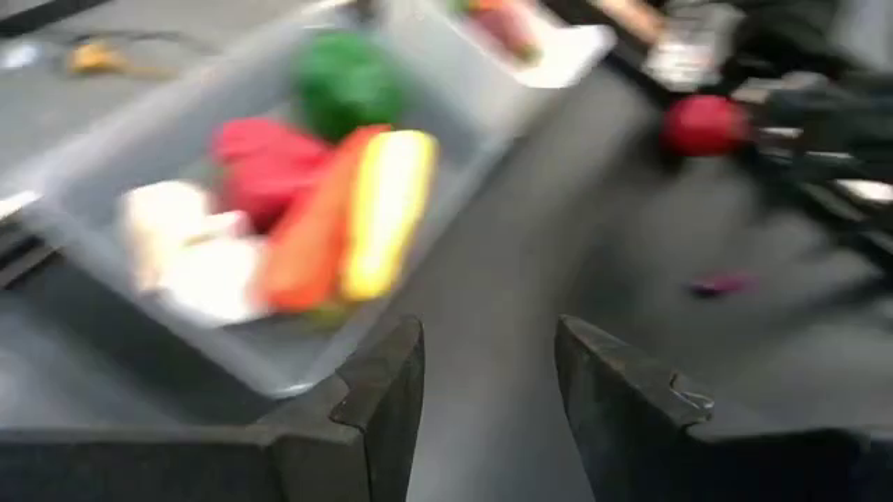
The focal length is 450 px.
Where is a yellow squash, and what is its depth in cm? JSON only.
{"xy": [385, 208], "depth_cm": 29.0}
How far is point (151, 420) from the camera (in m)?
0.255
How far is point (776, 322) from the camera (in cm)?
46.3
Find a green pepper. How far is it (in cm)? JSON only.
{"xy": [346, 81], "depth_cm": 32.3}
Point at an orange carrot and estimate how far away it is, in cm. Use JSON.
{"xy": [314, 223], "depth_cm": 27.2}
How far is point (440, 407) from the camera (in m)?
0.313
